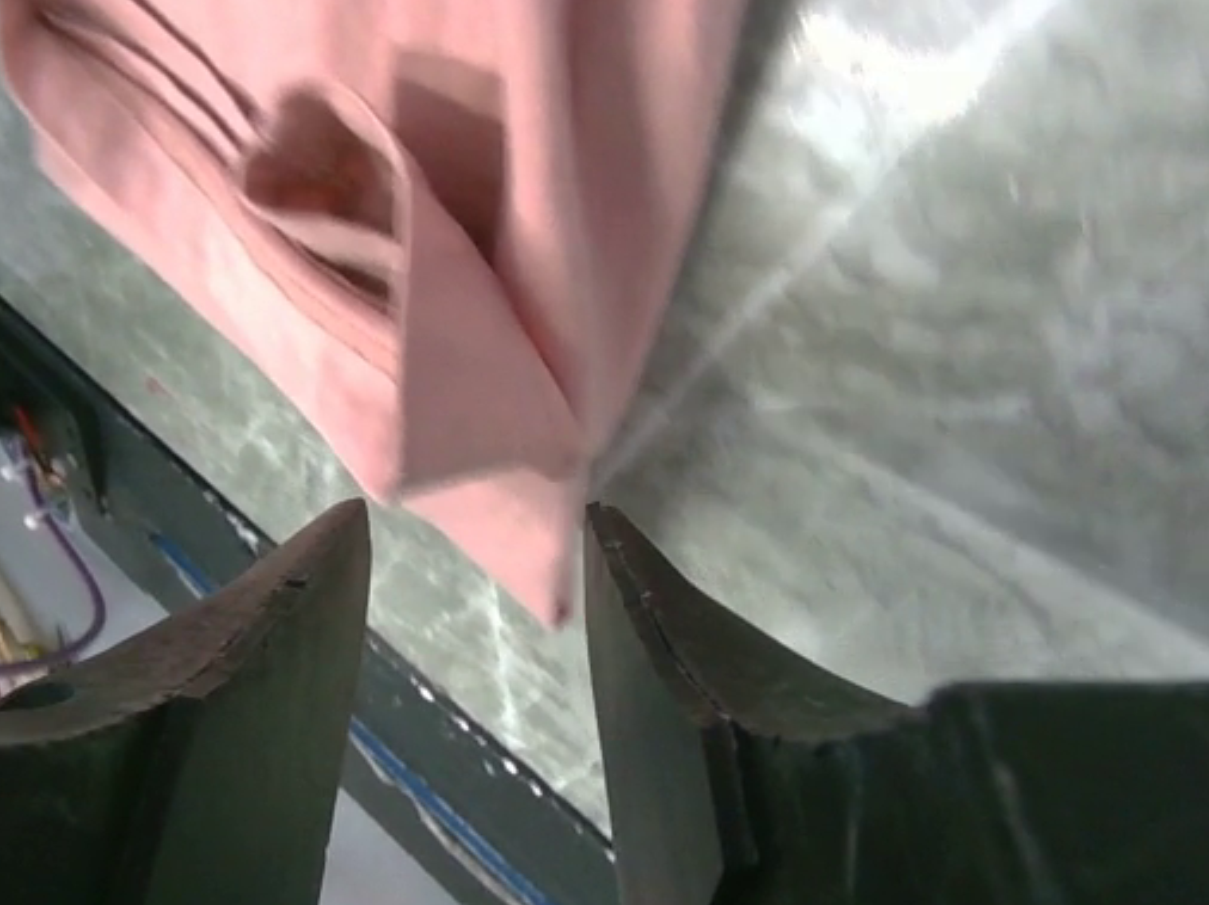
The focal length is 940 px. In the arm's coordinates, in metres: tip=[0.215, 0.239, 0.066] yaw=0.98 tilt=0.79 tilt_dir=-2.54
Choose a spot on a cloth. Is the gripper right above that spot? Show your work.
Cloth: pixel (388, 94)
Where the gripper would land: (567, 462)
Error right in the picture: about -0.061 m
Error up in the picture: about 0.048 m
Picture right, in the arm's axes = (cos(yaw), sin(yaw)) = (cos(0.98), sin(0.98)) = (0.557, 0.830)
Picture up, in the arm's axes = (-sin(yaw), cos(yaw)) = (-0.830, 0.557)
Move = error right * picture right + error up * picture up = -0.061 * (0.557, 0.830) + 0.048 * (-0.830, 0.557) = (-0.074, -0.024) m
New position = tip + move = (0.215, 0.239) + (-0.074, -0.024) = (0.141, 0.215) m
Length of the move = sqrt((-0.074)^2 + (-0.024)^2) = 0.078 m
Lined up (within 0.02 m)? 0.078 >= 0.02, so no
